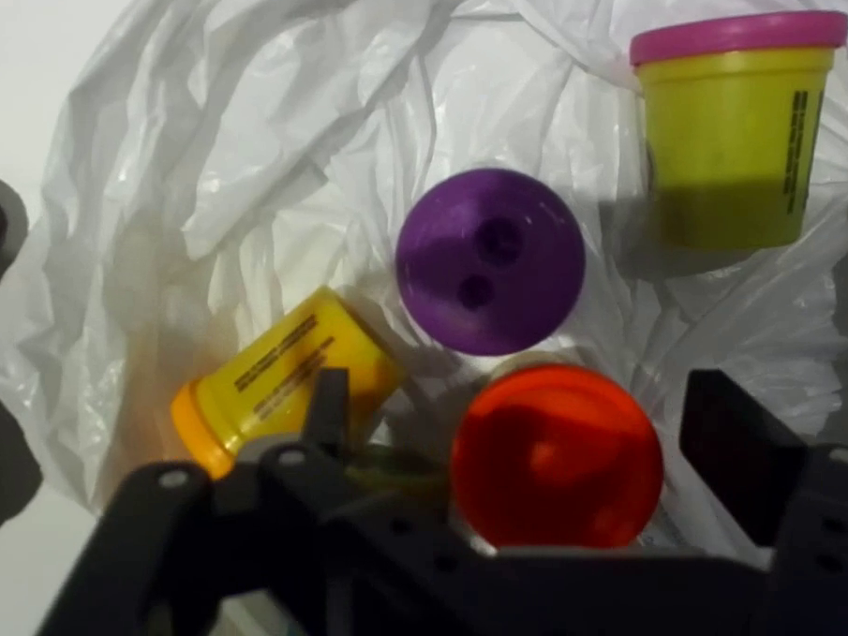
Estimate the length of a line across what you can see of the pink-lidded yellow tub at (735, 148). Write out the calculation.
Physical span ≈ 5.7 cm
Edges: (736, 17), (761, 248)
Apparent span = √((761 − 736)² + (248 − 17)²) = 232 px
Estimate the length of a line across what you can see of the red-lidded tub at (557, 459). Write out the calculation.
Physical span ≈ 4.8 cm
Edges: (451, 455), (662, 457)
Apparent span = √((662 − 451)² + (457 − 455)²) = 211 px
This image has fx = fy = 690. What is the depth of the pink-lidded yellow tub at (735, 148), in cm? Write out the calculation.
Depth = focal length × physical span / apparent span = 690 × 5.7 / 232 = 17.0 cm
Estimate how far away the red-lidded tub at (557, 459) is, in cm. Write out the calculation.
Depth = focal length × physical span / apparent span = 690 × 4.8 / 211 = 15.7 cm
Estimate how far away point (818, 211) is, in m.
0.20
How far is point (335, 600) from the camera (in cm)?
9.9
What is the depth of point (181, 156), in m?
0.19
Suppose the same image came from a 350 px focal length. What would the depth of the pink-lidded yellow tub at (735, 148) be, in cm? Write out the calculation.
Depth = focal length × physical span / apparent span = 350 × 5.7 / 232 = 8.6 cm
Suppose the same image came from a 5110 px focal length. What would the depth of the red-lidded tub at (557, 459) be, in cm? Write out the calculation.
Depth = focal length × physical span / apparent span = 5110 × 4.8 / 211 = 116.2 cm
